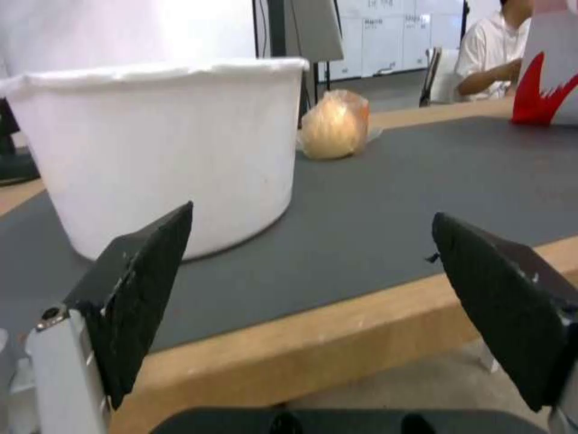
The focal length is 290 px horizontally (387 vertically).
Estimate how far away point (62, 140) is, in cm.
17.7
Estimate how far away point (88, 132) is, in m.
0.173
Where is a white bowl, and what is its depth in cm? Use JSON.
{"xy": [131, 142], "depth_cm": 17.9}
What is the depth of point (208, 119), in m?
0.184
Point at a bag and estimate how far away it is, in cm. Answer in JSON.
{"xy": [546, 94], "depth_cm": 47.9}
